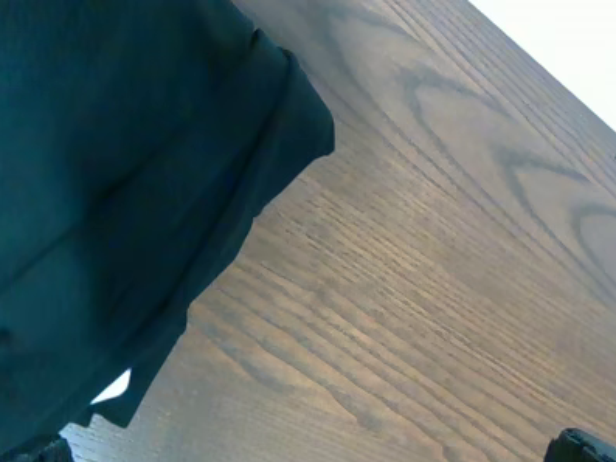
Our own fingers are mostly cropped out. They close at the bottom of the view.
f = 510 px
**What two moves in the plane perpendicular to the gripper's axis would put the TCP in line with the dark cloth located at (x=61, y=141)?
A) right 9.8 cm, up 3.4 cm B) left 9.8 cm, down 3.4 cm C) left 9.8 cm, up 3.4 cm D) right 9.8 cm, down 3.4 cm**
C

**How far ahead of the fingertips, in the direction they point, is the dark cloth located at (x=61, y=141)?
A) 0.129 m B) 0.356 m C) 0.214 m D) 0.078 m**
A

